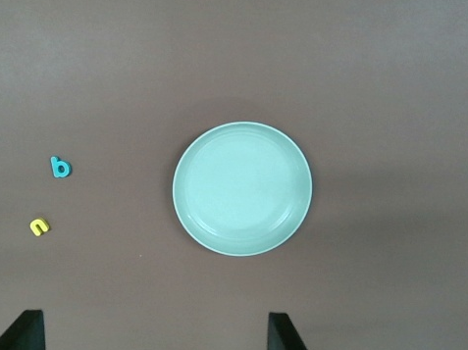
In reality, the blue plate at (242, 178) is 19.8 cm wide.
